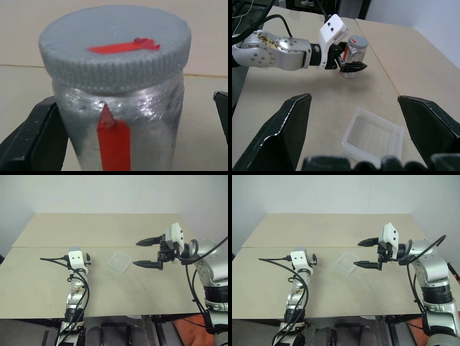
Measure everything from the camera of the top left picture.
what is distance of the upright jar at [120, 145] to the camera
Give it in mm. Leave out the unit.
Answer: 64
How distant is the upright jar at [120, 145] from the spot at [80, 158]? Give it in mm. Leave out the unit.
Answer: 20
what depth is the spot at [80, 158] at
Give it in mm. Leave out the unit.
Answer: 76
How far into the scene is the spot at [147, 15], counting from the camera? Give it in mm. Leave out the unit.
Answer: 71
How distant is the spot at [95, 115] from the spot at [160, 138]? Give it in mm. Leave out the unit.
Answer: 24
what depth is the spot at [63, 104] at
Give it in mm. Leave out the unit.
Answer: 65
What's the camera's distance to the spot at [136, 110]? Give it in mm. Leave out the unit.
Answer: 60
